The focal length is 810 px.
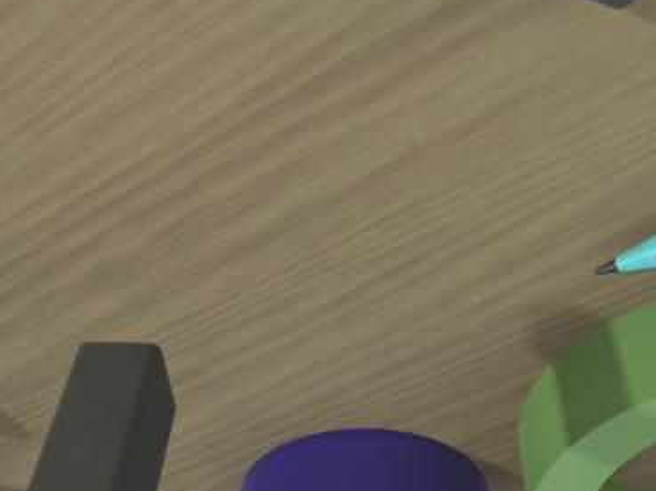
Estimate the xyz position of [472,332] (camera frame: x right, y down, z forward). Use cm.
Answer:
(3.4, 2.0, 18.5)

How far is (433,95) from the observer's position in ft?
0.47

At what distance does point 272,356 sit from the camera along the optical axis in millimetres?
194

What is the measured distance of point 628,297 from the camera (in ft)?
0.57

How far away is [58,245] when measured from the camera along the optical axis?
6.79 inches

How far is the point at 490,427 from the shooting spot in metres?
0.21

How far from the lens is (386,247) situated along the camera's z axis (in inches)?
6.63

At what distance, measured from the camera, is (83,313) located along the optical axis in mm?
186

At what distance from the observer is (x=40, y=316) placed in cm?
18.8

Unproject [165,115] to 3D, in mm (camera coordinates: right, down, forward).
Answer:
(-29, -23, 149)

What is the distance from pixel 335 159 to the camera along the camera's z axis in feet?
0.50
